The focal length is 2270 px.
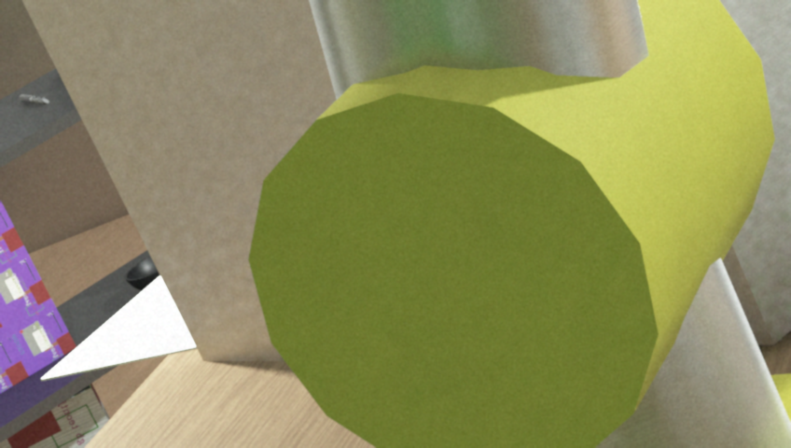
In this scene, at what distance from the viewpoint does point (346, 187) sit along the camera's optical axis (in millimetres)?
526

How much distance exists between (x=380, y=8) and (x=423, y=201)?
45 mm

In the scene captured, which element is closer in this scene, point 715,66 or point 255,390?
point 715,66

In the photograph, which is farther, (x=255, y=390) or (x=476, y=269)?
(x=255, y=390)

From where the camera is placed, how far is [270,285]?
547mm

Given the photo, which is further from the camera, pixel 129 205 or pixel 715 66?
pixel 129 205

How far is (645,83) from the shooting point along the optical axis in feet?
1.769

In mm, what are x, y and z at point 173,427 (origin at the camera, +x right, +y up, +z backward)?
(-91, -84, -936)

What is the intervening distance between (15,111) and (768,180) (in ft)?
6.290

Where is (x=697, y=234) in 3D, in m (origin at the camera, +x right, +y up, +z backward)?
(0.072, -0.003, -0.539)

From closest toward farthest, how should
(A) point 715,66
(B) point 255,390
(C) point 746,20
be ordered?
(A) point 715,66, (C) point 746,20, (B) point 255,390

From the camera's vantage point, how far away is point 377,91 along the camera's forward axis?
1.710 ft

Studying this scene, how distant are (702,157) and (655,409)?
0.062 metres

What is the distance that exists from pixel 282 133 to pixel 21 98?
178.0 cm

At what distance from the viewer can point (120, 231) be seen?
4.153 metres

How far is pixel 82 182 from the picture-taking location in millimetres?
4236

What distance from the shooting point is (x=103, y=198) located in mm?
4242

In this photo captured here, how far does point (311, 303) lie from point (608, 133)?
0.278 feet

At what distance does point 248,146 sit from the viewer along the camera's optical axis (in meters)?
0.888

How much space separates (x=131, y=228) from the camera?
4.138 meters

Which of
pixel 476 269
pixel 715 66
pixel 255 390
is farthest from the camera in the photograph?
pixel 255 390

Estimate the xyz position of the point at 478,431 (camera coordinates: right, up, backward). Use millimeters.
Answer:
(20, -50, -542)

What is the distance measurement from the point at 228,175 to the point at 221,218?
0.028 metres
